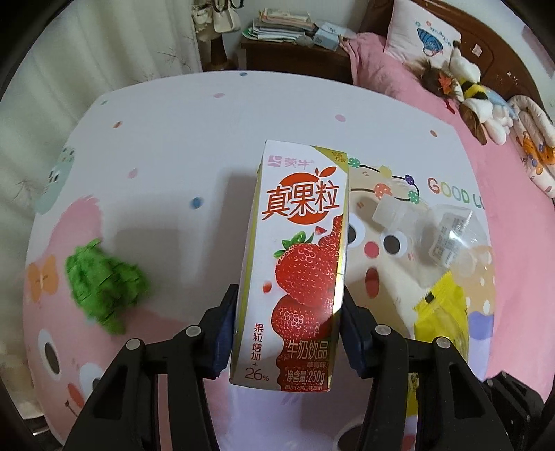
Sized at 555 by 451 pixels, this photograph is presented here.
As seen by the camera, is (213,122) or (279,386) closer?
(279,386)

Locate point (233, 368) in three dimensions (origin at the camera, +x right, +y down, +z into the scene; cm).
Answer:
(-2.2, 5.9, 8.1)

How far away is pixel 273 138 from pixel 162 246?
13.2cm

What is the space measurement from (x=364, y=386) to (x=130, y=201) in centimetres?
24.3

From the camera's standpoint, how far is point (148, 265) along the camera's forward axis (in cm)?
13.8

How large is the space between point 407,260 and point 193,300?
0.166 meters

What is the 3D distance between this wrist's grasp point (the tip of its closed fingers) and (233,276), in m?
0.035

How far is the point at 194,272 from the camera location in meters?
0.140

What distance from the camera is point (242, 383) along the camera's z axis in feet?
0.258

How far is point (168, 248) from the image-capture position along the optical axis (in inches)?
5.62

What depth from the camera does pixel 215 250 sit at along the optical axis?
0.146 meters

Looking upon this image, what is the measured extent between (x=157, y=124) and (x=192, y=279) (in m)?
0.175

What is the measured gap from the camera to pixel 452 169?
7.70 inches

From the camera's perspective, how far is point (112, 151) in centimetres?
16.9

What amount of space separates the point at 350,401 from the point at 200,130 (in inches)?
10.46

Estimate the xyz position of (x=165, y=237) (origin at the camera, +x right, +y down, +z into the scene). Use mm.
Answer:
(-89, 1, 145)

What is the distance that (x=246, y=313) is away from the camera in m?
0.086

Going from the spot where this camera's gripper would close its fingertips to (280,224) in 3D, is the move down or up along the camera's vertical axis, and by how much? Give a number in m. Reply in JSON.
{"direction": "up", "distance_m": 0.039}

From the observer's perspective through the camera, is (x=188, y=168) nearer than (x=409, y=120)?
Yes

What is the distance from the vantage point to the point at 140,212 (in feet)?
0.491

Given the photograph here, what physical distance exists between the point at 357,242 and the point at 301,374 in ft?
0.344

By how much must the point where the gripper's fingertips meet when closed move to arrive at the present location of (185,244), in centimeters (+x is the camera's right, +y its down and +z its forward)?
(-7.1, -2.8, 1.4)

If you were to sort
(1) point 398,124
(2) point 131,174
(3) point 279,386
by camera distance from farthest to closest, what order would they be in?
(1) point 398,124
(2) point 131,174
(3) point 279,386

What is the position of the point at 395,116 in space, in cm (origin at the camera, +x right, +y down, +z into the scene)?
(14.3, -15.2, 21.3)

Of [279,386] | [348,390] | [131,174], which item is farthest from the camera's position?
[131,174]

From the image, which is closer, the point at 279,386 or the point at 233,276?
the point at 279,386

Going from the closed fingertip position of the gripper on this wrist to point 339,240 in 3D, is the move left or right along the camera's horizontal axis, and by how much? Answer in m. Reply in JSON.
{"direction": "right", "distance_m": 0.025}
